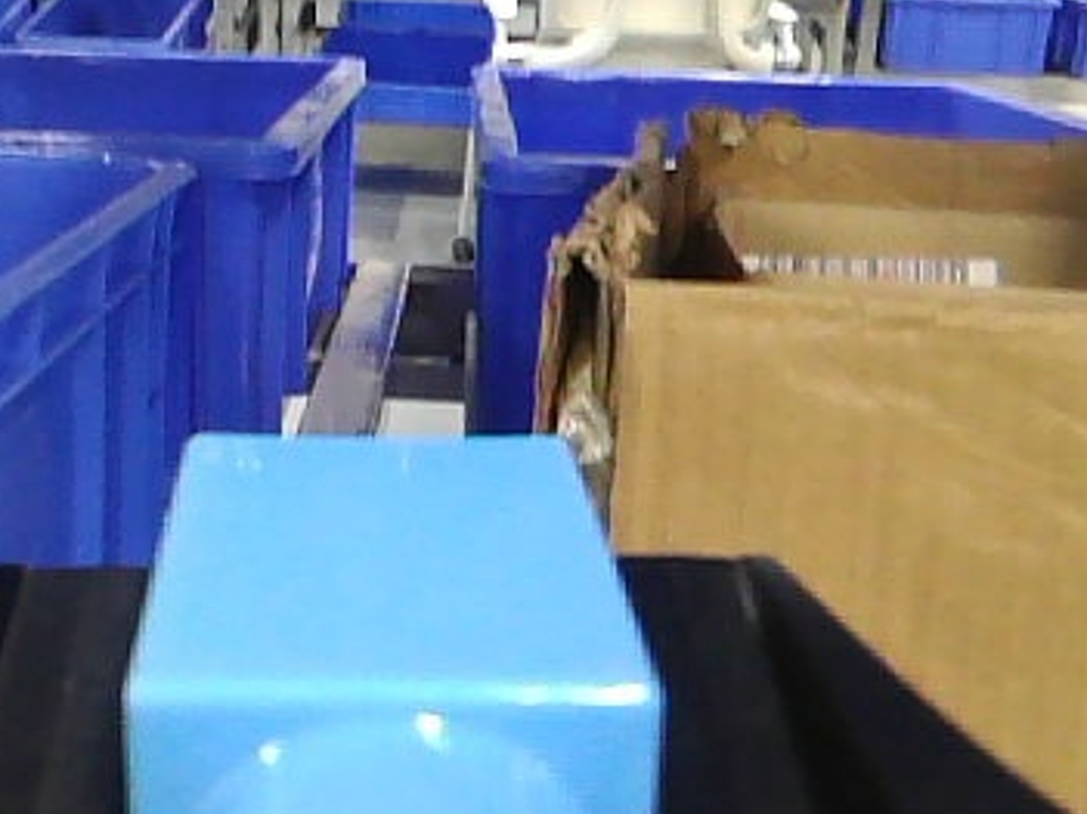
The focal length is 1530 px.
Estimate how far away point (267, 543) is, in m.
0.097
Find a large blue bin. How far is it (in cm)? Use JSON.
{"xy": [295, 193], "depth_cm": 67.9}
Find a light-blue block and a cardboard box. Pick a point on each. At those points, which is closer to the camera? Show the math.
Light-blue block: pixel (397, 704), depth ≈ 8.5 cm
Cardboard box: pixel (1073, 487), depth ≈ 32.3 cm
Comparison: 8.5 < 32.3
Closer to the camera: light-blue block
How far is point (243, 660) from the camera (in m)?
0.086
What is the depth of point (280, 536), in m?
0.098
